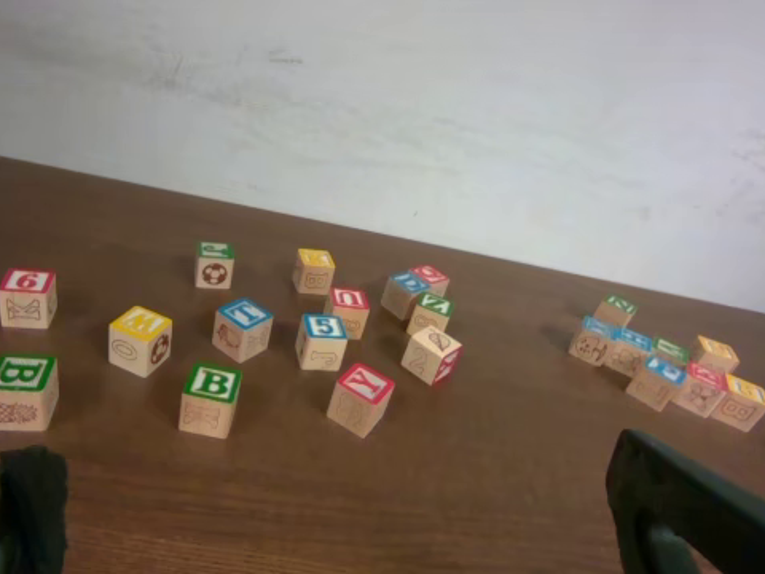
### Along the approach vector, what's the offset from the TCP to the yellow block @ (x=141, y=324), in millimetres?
225 mm

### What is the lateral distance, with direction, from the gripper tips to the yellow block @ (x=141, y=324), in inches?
left: 4.7 in

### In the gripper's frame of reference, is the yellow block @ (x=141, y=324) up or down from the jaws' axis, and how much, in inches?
down: 3.9 in

